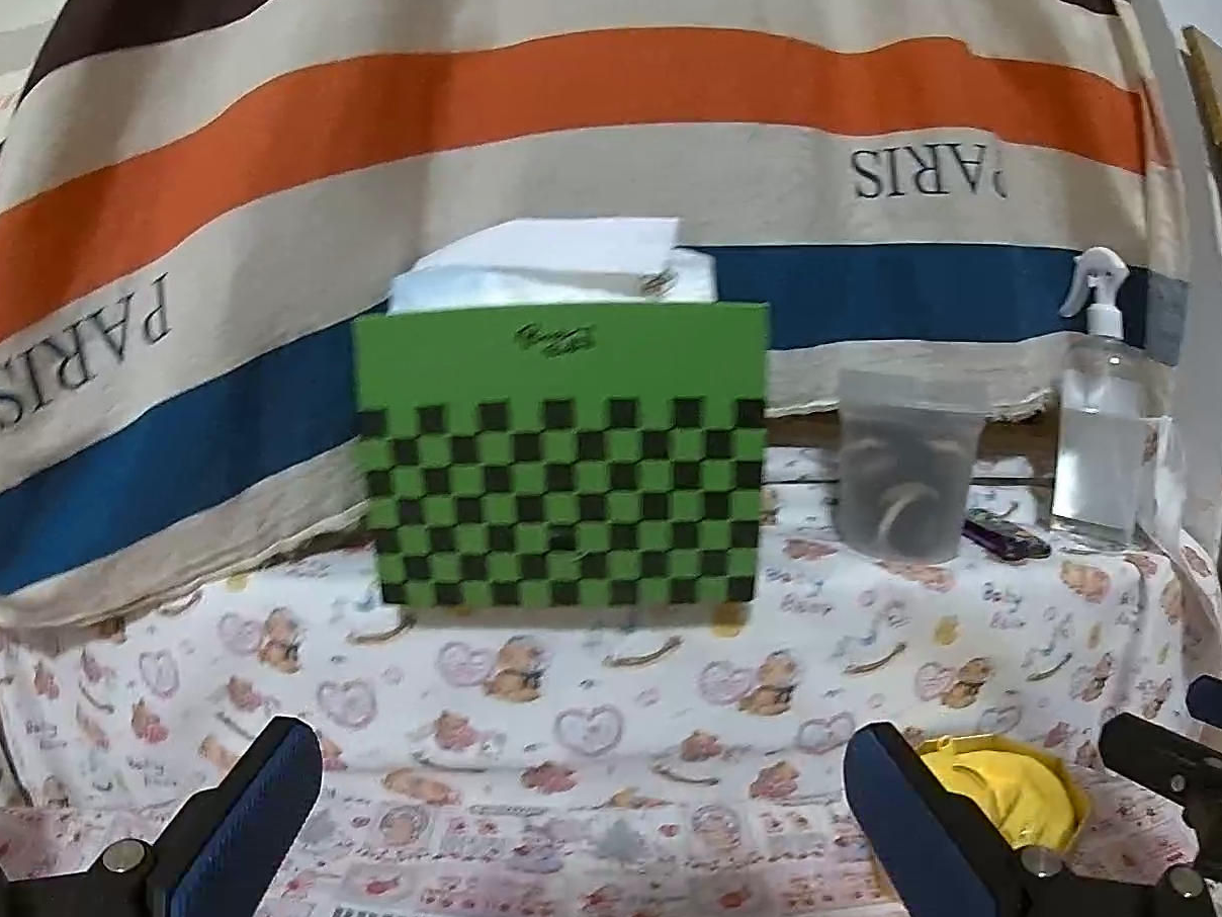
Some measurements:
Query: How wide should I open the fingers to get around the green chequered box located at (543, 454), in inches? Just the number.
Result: 6.9
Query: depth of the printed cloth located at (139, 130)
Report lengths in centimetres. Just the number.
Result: 20.9
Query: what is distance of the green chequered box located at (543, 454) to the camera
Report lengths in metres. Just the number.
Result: 0.257
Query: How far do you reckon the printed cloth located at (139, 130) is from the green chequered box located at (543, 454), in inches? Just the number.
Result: 11.2
